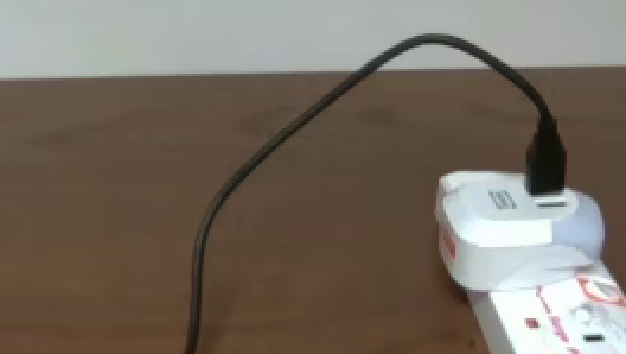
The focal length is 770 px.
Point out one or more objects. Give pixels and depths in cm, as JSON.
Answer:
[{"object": "adapter", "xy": [515, 219], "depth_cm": 34.3}]

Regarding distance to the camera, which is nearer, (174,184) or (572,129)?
(174,184)

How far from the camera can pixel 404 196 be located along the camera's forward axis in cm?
46.6

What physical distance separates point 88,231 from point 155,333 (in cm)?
9.9

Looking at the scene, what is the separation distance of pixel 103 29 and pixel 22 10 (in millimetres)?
62

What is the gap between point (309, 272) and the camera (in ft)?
1.321

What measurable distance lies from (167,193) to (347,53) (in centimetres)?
22.4

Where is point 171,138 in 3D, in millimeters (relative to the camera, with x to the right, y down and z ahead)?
(-98, -26, 530)

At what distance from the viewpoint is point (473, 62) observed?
25.18 inches

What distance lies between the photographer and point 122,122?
1.808 ft

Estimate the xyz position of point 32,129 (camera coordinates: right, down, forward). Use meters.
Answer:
(-0.200, -0.034, 0.539)

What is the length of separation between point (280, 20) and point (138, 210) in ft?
0.734

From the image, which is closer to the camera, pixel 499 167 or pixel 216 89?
pixel 499 167

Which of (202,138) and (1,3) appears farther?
(1,3)

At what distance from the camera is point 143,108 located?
571 mm

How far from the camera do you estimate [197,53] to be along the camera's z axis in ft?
2.015

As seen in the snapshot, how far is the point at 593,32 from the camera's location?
24.84 inches

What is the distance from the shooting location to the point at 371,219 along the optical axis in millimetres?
443
